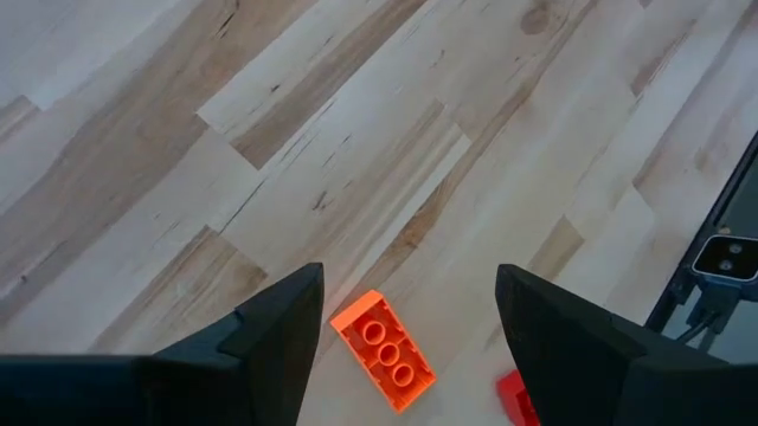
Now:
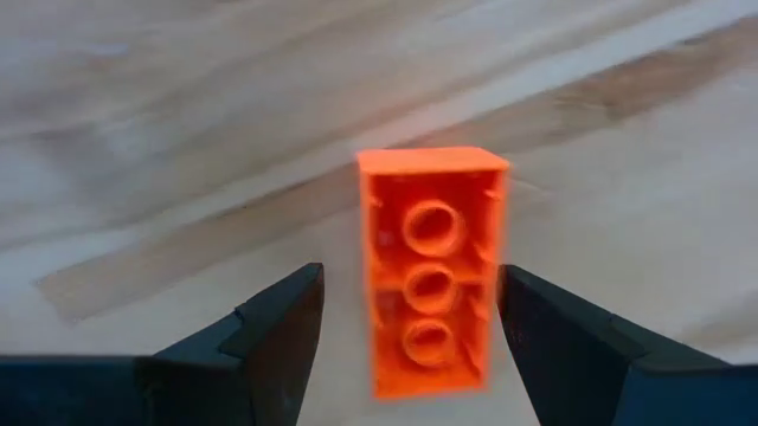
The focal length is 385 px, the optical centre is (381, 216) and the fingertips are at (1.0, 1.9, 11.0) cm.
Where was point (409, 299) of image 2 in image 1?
[384, 363]
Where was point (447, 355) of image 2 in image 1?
[413, 375]
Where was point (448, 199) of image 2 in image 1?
[373, 318]
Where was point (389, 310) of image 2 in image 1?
[376, 375]
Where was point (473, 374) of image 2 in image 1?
[429, 375]
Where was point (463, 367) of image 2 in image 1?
[423, 375]
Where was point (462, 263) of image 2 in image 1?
[395, 336]
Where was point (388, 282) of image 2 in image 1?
[371, 362]
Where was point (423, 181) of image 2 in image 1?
[357, 319]
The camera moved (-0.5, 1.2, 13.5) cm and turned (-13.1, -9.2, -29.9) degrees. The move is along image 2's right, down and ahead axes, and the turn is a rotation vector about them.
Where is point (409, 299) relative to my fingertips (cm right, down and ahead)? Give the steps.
In image 1: (384, 363)
Lens distortion: small, but the parallax is too slight for a reliable depth
Depth by eye ≈ 9.4 cm
Right of the camera = (x − centre x) × depth / focal length = (409 − 381) × 9.4 / 385 = 0.7 cm
Down from the camera = (y − centre y) × depth / focal length = (299 − 216) × 9.4 / 385 = 2.0 cm
From the fingertips = (right, down, depth) − fingertips = (0.7, 2.0, 9.4) − (1.0, 1.9, 11.0) = (-0.3, 0.1, -1.6) cm
Would closing now pinch that exact spot? yes
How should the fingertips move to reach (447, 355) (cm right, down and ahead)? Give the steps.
In image 1: (413, 375)
Lens distortion: small
Corrected for the turn = (413, 375) rotated by (13.1, 9.2, 29.9) degrees = (412, 294)
Disparity in y = 294 − 355 = -61 px
Pixels from centre = 294 − 216 = 78 px
Depth = (focal length × move down − pixels from centre × move ahead) / disparity = (385 × 1.2 − 78 × 13.5) / (-61) = (462 − 1053) / (-61) = -591 / (-61) = 9.7 cm
Right of the camera = (x − centre x) × depth / focal length = (447 − 381) × 9.7 / 385 = 1.7 cm
Down from the camera = (y − centre y) × depth / focal length = (355 − 216) × 9.7 / 385 = 3.5 cm
From the fingertips = (right, down, depth) − fingertips = (1.7, 3.5, 9.7) − (1.0, 1.9, 11.0) = (0.7, 1.6, -1.3) cm
Would closing now pinch that exact spot? maybe
